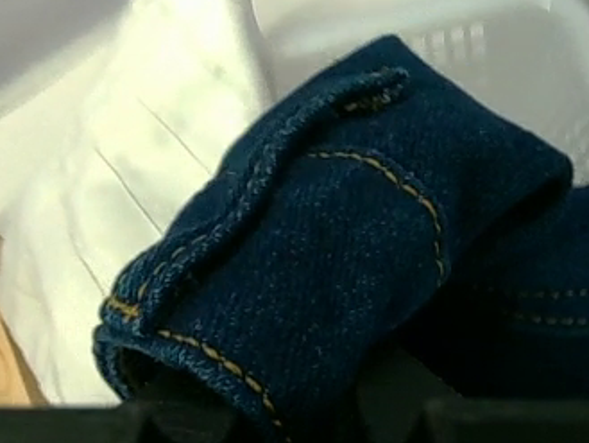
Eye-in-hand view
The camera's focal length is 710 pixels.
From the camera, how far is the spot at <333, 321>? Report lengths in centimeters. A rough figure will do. 9
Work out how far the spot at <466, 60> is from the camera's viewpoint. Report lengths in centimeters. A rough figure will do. 37
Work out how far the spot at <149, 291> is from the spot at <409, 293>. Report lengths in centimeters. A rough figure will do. 4
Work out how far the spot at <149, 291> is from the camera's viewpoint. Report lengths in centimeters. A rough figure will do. 9
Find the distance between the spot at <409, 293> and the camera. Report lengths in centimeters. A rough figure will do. 10
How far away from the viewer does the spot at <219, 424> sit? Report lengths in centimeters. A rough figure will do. 7
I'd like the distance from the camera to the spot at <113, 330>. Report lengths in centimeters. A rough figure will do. 9
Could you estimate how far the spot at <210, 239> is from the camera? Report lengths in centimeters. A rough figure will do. 9
